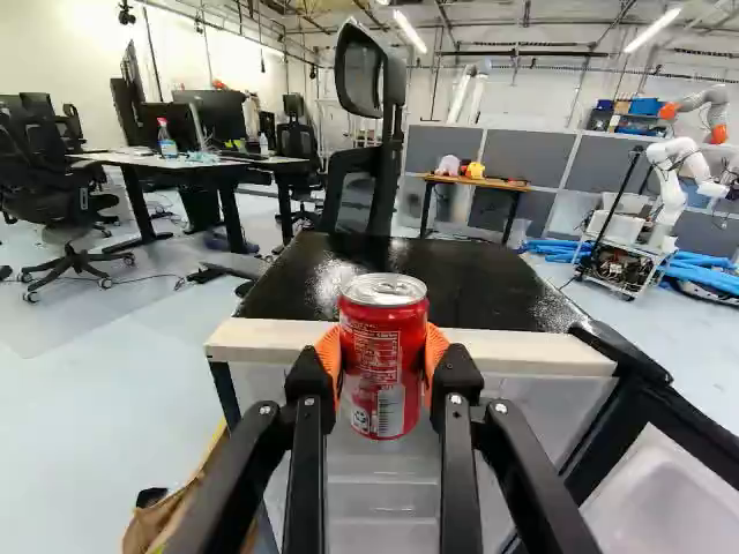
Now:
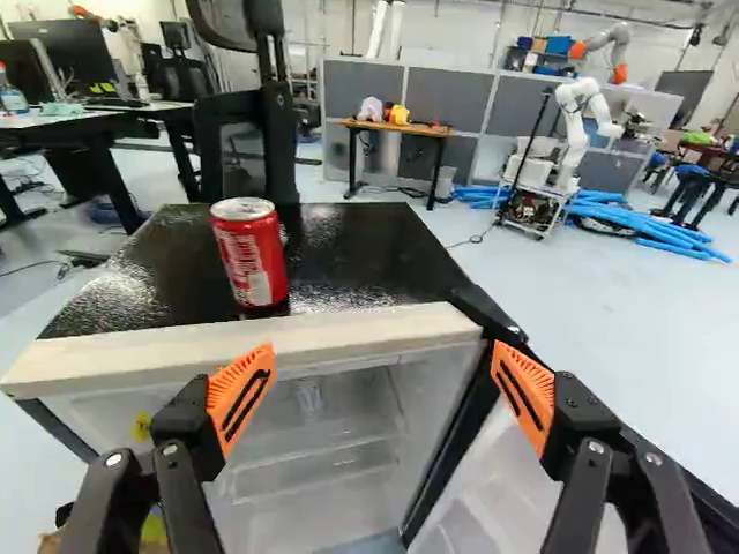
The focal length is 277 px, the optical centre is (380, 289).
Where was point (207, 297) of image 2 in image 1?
hidden
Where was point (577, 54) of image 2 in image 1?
[668, 115]
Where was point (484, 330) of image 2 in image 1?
[617, 366]
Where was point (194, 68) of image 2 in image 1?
[304, 132]
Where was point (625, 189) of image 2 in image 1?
[731, 254]
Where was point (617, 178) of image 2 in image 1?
[721, 240]
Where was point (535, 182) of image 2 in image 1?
[623, 239]
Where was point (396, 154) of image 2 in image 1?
[468, 205]
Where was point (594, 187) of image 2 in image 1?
[693, 249]
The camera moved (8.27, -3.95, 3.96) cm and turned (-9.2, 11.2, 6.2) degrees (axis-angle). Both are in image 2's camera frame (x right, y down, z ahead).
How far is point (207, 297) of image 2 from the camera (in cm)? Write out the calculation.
Match in image 1: hidden, so can't triangulate
Estimated depth ≈ 31.3 cm
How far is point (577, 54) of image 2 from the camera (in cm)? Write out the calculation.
Match in image 1: (668, 115)
Lens distortion: too large to triangulate
Estimated depth ≈ 270.9 cm
